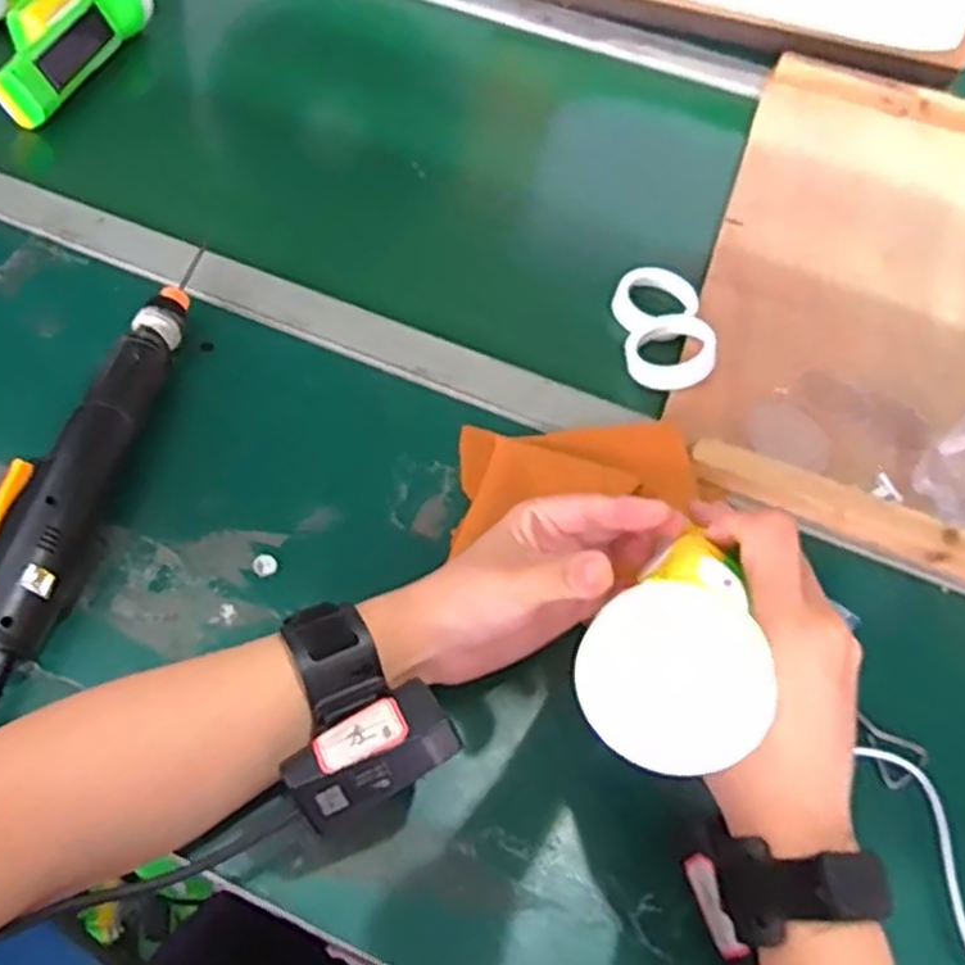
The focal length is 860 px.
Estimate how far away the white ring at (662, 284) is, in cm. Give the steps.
Edges: (611, 301), (698, 301)
Actual span: about 6.0 cm
Span in pixels = 698 - 611 = 87 px
Distance = focal length * actual span / span in pixels = 860 * 6.0 / 87 = 59.3 cm
